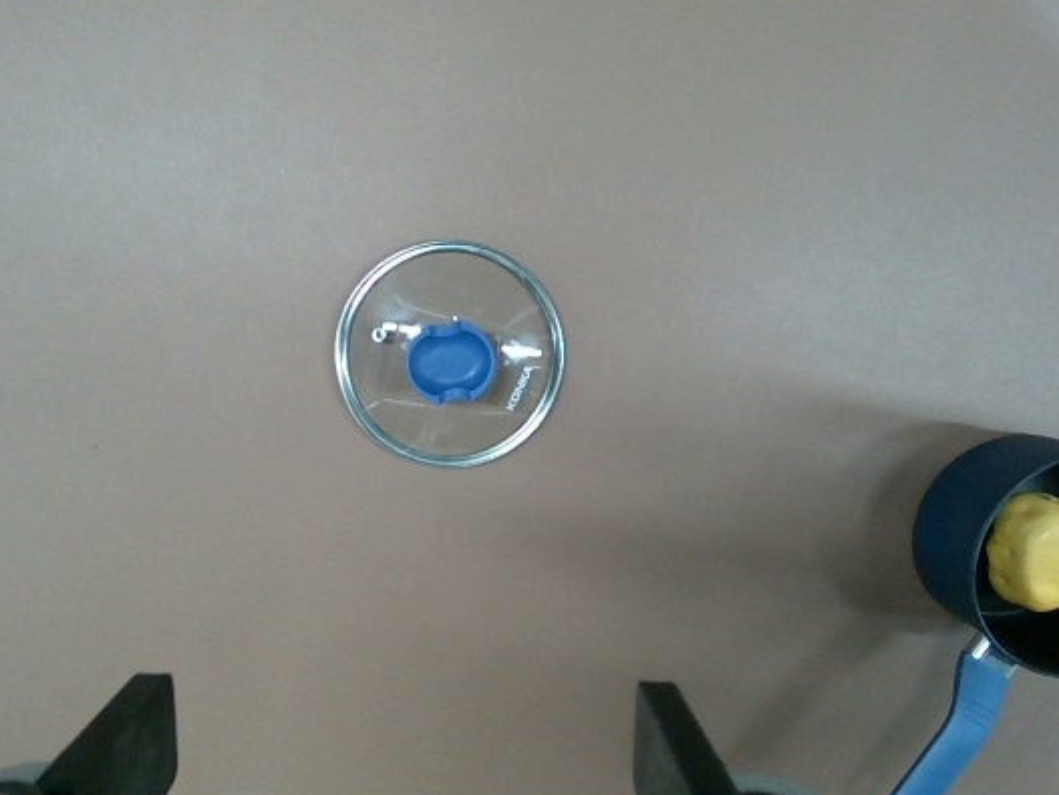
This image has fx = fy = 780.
What does the lid measure across?
A: 37.4cm
B: 8.0cm
C: 81.0cm
D: 17.3cm
D
What distance separates the yellow potato from the camera?
A: 55.1cm
B: 25.3cm
A
